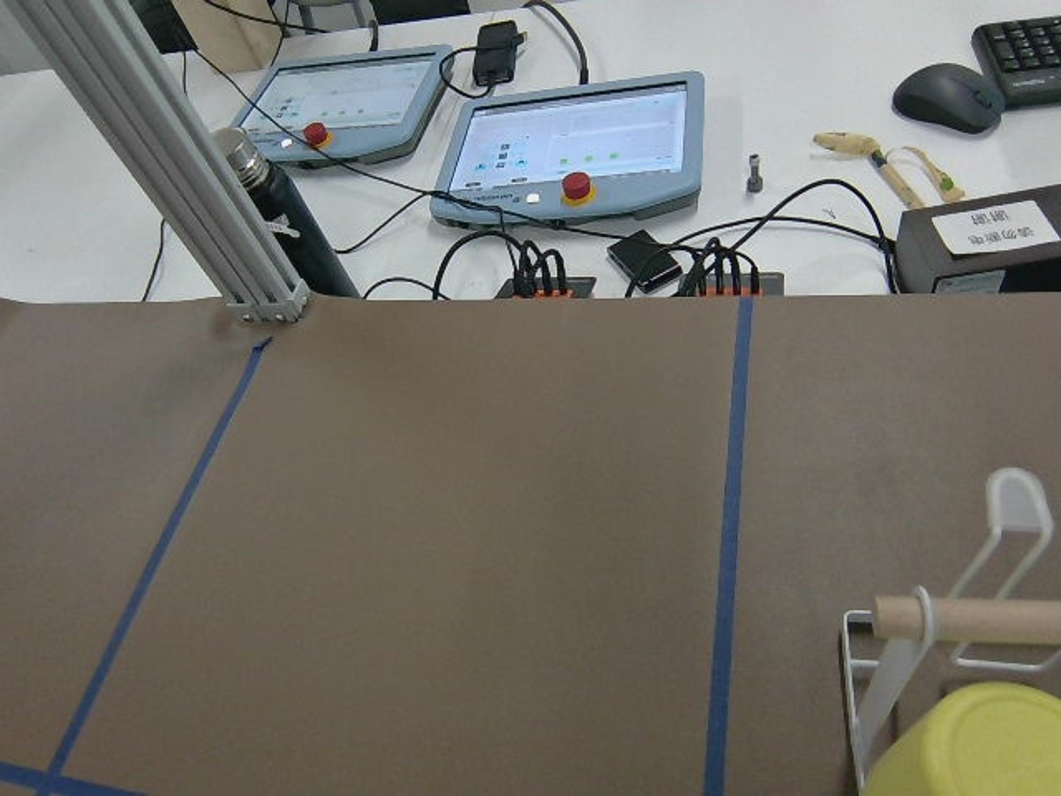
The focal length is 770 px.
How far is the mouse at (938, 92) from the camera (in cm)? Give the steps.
True span ≈ 10.2 cm
Endpoints: (900, 83), (1003, 109)
Span in pixels = √((1003 - 900)² + (109 - 83)²) = 106 px
Depth = focal length · true span / span in pixels = 770 · 10.2 / 106 = 74.1 cm
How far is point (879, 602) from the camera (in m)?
0.251
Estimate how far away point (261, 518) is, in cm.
55.1
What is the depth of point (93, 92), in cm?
49.8
